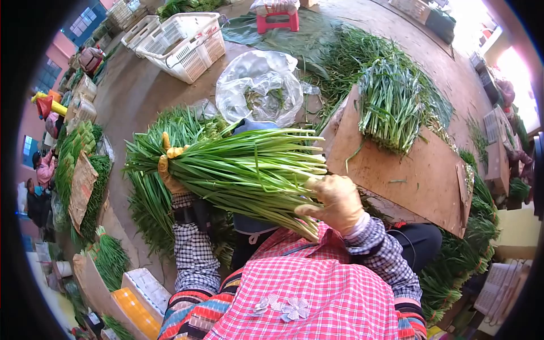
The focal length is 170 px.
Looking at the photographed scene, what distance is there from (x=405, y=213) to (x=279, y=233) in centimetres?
59.7

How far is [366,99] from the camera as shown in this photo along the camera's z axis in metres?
0.476

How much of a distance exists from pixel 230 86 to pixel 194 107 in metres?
0.274

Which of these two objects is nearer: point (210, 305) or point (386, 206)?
point (210, 305)

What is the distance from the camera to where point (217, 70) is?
1.028 meters

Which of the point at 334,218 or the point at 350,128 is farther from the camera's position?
the point at 350,128

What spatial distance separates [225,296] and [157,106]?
1.525 m

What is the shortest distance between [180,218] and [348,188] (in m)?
0.364

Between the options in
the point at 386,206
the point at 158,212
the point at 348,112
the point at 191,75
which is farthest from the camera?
the point at 191,75

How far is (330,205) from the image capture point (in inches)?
11.40

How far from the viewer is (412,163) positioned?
1.544 ft

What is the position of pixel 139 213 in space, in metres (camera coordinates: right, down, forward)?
(-0.565, 0.144, 0.511)

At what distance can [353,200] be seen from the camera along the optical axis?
0.290 m

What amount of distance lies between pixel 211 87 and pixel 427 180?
1.321 meters

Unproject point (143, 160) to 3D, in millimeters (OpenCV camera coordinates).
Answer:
(-319, -40, 309)

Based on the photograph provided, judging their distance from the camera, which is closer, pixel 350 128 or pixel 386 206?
pixel 350 128

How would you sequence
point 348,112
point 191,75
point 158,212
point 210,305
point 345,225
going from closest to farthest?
point 210,305 → point 345,225 → point 158,212 → point 348,112 → point 191,75

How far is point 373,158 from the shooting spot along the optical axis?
18.70 inches

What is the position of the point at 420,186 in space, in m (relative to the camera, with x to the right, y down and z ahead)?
(0.484, 0.031, 0.459)

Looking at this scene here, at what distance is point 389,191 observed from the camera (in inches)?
18.04

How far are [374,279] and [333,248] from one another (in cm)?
13.3

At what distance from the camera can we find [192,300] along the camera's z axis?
191 millimetres

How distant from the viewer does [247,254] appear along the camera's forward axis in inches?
17.09
